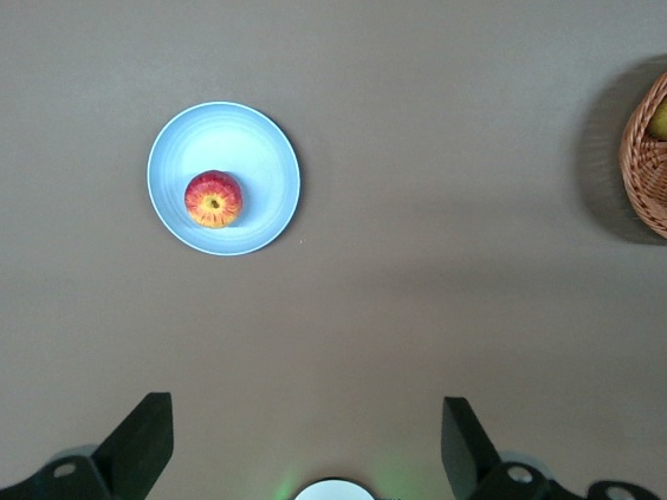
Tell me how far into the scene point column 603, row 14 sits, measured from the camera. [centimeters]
56.9 centimeters or so.
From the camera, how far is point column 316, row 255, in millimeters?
Close to 644 millimeters.
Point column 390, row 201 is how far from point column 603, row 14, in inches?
My estimate is 13.9 inches.
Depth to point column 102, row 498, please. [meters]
Roughly 0.090 meters from the viewpoint.
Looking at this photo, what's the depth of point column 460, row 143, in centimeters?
I'd say 60.7 centimeters.
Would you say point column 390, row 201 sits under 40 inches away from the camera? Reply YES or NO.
YES
